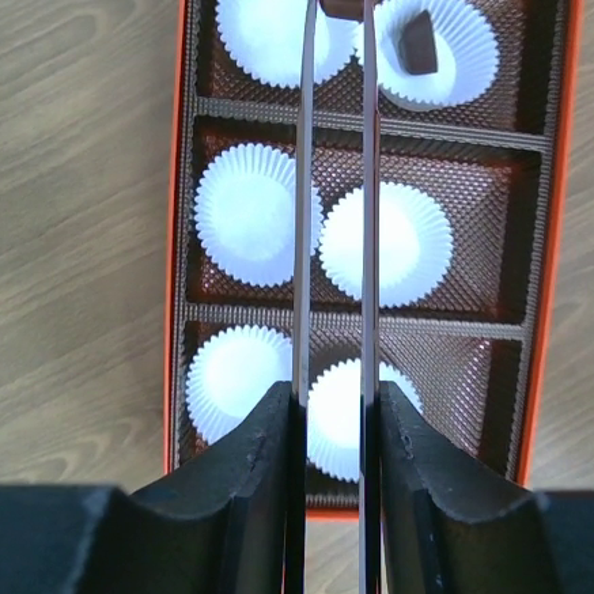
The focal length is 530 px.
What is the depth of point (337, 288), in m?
0.29
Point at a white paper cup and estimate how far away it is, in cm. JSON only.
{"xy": [245, 197], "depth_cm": 28.1}
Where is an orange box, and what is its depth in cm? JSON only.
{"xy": [517, 125], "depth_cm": 30.7}
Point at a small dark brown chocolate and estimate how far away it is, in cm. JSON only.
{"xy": [416, 48], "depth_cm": 29.1}
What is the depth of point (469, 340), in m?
0.33
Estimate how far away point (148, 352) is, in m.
0.32
